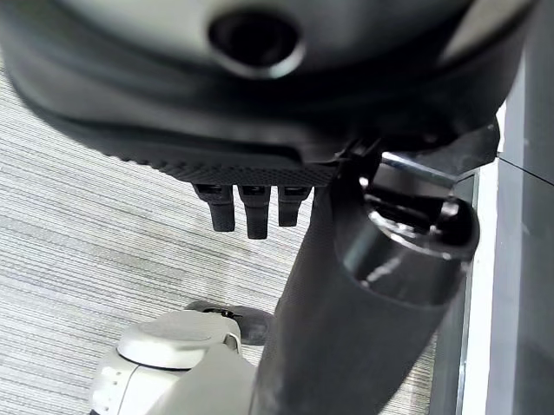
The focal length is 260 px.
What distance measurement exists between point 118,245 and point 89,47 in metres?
0.60

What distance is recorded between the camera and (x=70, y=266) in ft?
1.75

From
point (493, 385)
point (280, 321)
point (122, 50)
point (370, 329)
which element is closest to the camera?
point (122, 50)

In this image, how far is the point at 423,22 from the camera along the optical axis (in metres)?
0.04

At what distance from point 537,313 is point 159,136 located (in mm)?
810

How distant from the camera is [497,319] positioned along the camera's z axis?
1.712ft

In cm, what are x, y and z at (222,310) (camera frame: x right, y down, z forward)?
(-11.6, 22.2, 56.5)

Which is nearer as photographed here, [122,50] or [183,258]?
[122,50]

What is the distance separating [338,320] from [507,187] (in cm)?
73.9

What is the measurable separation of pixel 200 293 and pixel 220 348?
37.1 cm

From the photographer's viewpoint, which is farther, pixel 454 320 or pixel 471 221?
pixel 454 320

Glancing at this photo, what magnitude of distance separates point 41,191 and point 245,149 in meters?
0.67

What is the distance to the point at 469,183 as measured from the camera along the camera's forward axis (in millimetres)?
632

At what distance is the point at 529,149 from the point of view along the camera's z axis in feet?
2.06

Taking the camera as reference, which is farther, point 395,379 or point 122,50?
point 395,379

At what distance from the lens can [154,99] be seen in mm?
55

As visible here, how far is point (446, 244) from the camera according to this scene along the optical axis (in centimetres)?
6.1

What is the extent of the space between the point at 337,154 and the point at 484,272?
65.2 centimetres

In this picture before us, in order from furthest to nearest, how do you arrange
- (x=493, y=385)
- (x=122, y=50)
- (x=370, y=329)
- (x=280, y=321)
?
(x=493, y=385), (x=280, y=321), (x=370, y=329), (x=122, y=50)

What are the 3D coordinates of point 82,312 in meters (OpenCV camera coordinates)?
(-0.379, 0.204, 0.524)

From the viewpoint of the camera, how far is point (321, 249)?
0.08 meters

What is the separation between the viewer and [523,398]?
1.640ft

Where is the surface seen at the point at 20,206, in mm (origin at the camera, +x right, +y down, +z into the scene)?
(-500, -2, 536)
